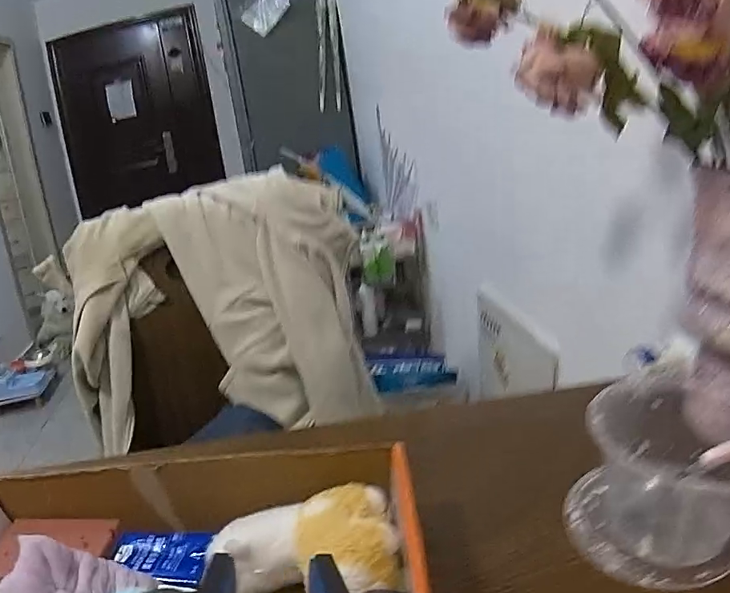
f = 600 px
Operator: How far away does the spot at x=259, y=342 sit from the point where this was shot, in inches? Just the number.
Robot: 39.2
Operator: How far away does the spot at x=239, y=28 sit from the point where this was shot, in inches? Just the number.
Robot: 103.6
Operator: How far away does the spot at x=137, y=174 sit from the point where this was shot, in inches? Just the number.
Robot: 169.8
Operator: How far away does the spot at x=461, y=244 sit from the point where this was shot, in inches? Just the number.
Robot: 61.2
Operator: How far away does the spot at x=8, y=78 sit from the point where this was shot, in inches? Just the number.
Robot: 131.6
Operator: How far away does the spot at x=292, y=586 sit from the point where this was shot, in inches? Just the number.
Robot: 13.6
